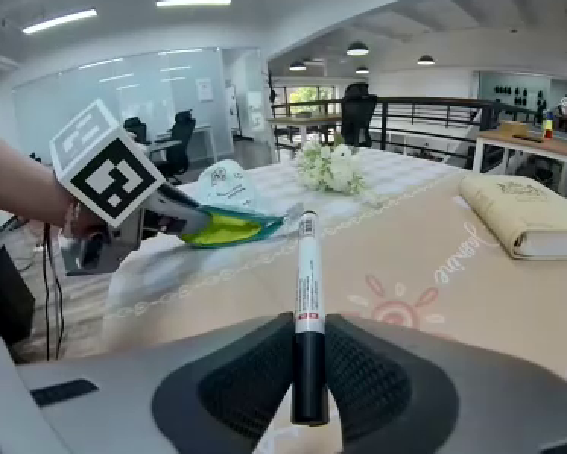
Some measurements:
**Question:** Quick one: depth of the white-barrelled pen at pixel (307, 272) (feet)? Number only.
**Answer:** 0.4

**Question:** Quick one: depth of point (368, 166) (feet)? Number only.
**Answer:** 2.0

**Question:** Quick one: depth of point (395, 5) (feet)? Number only.
**Answer:** 6.2

**Question:** Quick one: depth of point (189, 26) (feet)? Number only.
**Answer:** 11.6

**Question:** Quick one: depth of point (169, 155) (feet)? Number only.
**Answer:** 8.9

**Question:** Quick one: depth of point (253, 67) (feet)? Number only.
**Answer:** 14.5

